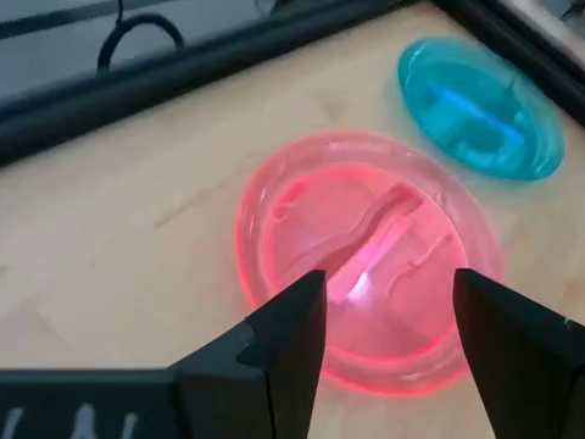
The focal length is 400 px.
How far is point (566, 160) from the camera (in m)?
0.345
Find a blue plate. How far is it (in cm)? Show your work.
Pixel: (480, 109)
Endpoints: (412, 44), (545, 177)
Size in the image = √((545 - 412)² + (177 - 44)²) = 188 px
Physical size ≈ 15.8 cm
Distance = focal length · physical size / size in the image = 400 · 15.8 / 188 = 33.6 cm
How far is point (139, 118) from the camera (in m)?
0.216
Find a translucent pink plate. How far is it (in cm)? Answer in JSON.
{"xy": [367, 264], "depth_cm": 22.0}
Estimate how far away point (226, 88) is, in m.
0.249
